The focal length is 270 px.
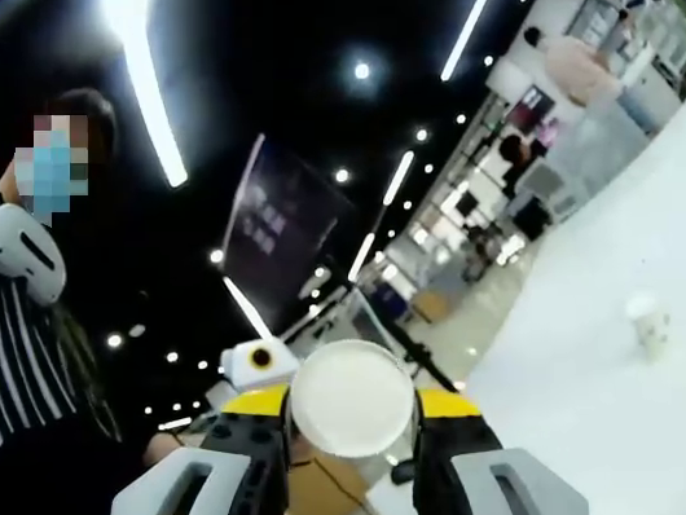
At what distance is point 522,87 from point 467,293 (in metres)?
4.012

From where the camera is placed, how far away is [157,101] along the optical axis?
1076mm

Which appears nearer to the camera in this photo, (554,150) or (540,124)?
(554,150)

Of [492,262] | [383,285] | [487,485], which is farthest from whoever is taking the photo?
[383,285]

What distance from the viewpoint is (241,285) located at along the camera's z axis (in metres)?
0.950

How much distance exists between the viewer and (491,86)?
3.806m

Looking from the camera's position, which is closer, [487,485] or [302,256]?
[487,485]

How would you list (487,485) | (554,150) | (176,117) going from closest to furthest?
(487,485)
(554,150)
(176,117)

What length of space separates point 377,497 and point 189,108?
7.972 ft

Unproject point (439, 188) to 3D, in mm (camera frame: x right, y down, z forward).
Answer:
(1936, -1415, 5202)

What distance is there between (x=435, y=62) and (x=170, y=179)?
3.620 meters

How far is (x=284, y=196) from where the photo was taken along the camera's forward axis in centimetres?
70.2

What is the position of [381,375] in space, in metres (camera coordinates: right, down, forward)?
(0.015, 0.047, 0.101)

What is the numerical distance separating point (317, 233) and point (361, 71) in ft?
6.861

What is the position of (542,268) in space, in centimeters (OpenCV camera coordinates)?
(70.7, 3.0, 78.7)

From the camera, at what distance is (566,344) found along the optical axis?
0.373 meters

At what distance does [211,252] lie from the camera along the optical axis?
2.993 meters

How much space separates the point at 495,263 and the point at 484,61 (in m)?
3.765

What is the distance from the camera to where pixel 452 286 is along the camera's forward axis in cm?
478.5

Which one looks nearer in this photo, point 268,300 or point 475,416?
point 475,416

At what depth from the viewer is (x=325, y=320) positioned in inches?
235.21

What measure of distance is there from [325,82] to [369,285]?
4209mm

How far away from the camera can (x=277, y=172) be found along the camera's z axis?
2.258ft
